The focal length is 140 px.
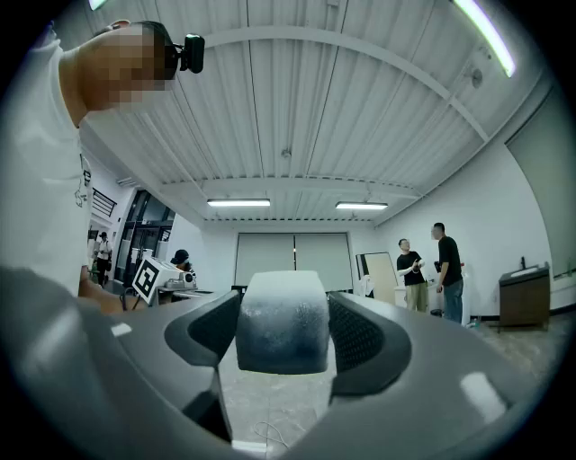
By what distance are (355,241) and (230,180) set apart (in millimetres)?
3984

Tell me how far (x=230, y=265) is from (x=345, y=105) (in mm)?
4313

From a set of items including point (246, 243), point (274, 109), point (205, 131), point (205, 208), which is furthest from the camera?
point (246, 243)

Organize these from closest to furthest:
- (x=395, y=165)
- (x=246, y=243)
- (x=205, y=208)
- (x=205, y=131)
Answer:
(x=205, y=131) → (x=395, y=165) → (x=205, y=208) → (x=246, y=243)

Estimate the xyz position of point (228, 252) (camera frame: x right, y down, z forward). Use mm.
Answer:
(-1746, 810, 3920)

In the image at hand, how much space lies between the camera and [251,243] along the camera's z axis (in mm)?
4231

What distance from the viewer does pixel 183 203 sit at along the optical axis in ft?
9.81

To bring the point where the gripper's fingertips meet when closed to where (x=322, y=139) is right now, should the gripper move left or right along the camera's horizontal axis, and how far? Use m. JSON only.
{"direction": "right", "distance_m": 0.508}

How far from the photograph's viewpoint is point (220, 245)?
13.069ft

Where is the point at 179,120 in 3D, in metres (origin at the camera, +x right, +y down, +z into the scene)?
(-1.303, -1.305, 1.155)

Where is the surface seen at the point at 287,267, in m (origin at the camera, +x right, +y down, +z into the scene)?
(0.064, 1.244, 4.014)

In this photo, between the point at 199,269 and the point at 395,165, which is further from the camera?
the point at 199,269

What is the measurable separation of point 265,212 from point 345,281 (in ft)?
10.60

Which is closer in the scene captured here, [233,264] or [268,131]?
[268,131]

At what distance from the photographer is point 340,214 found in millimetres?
3849

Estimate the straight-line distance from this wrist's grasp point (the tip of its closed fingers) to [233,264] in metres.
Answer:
4.15

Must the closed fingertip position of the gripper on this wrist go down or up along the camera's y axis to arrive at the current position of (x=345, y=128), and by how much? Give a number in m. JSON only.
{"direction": "up", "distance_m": 1.302}

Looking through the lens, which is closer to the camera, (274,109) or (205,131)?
(274,109)

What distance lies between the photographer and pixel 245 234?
14.199 feet

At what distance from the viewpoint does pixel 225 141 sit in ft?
5.21

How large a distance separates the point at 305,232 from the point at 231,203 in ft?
8.34

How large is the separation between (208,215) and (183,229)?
54.18 inches

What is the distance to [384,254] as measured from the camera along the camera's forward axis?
3.67 meters

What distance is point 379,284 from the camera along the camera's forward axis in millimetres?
3192

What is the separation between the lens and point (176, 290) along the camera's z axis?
186 millimetres

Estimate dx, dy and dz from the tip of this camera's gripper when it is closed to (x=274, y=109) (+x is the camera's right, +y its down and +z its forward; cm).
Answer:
(-10.8, -135.1, 111.5)

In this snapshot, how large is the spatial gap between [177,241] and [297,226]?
4.12 meters
